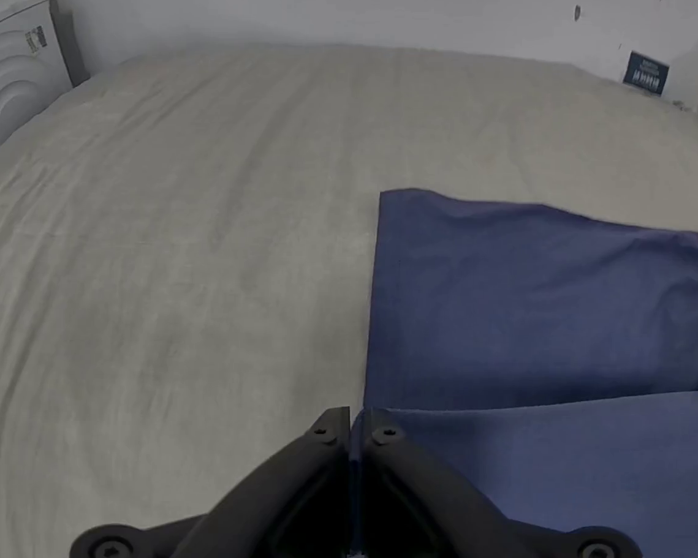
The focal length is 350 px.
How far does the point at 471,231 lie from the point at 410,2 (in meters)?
0.800

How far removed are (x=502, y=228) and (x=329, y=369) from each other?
194 millimetres

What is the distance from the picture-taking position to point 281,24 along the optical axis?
2.577ft

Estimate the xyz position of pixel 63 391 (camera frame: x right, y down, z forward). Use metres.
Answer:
(-0.223, 0.091, 0.203)

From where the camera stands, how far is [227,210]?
31.8 centimetres

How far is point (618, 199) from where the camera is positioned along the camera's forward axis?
333 millimetres

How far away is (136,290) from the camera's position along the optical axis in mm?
262

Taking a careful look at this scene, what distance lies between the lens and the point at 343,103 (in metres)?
0.472

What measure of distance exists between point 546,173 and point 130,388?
1.532 feet

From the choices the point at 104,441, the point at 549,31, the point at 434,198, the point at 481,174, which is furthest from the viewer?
the point at 549,31

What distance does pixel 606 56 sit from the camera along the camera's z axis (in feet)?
2.274

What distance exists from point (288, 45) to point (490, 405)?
3.323 ft

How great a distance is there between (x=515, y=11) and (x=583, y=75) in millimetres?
254

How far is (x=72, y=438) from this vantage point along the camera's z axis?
0.182 metres

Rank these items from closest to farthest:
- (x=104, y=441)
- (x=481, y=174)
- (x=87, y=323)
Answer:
(x=104, y=441) → (x=87, y=323) → (x=481, y=174)

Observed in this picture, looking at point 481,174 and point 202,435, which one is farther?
point 481,174

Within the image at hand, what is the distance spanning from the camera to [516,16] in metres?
0.680

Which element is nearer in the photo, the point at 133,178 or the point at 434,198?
the point at 434,198

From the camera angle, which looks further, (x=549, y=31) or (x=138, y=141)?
(x=549, y=31)

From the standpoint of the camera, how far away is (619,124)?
48.2 cm

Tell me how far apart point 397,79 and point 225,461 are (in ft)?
2.019

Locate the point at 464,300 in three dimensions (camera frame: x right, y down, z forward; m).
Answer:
(0.087, 0.017, 0.251)

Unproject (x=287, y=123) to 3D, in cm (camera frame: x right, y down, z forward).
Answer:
(-8.4, -20.7, 42.9)
